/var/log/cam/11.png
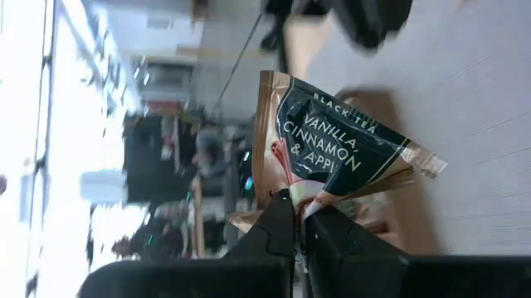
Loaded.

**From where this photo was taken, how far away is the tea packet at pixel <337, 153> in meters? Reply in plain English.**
Estimated at 0.09 meters.

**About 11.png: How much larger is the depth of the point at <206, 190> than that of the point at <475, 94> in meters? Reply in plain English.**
2.67 meters behind.

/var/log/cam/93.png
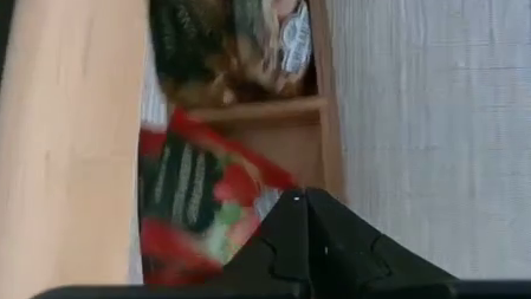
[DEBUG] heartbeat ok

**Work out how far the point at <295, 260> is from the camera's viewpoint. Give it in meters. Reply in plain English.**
0.07 meters or so.

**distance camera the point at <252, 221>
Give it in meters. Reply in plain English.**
0.15 meters or so.

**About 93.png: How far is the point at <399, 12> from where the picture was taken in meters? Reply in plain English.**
0.21 meters from the camera.

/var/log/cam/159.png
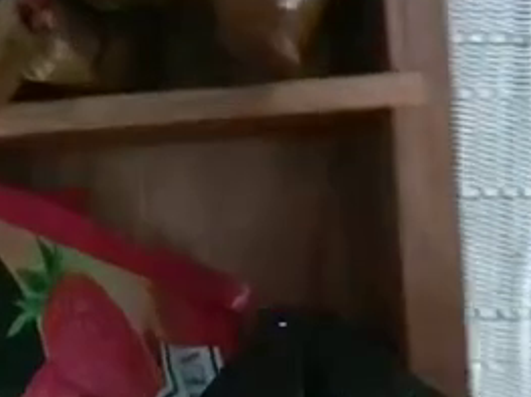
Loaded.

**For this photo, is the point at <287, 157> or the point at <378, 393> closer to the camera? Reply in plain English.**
The point at <378, 393> is in front.

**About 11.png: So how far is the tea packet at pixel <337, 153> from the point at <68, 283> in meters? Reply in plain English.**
Straight line: 3.89 meters.

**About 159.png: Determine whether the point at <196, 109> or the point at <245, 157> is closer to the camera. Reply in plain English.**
Looks like the point at <196, 109>.

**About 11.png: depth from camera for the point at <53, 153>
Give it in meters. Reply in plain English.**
The camera is 3.19 meters from the point at <53, 153>.

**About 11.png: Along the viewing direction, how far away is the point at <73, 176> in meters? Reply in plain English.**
Depth: 3.19 meters.

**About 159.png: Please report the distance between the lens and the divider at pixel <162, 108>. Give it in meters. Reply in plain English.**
Its depth is about 0.08 meters.

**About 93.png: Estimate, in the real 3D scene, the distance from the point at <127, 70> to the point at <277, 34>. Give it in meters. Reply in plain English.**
About 0.12 meters, straight-line.

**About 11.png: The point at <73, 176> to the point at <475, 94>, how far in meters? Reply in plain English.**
About 3.89 meters apart.

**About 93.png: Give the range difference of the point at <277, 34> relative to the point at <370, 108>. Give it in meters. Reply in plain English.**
I'd say -0.05 meters.

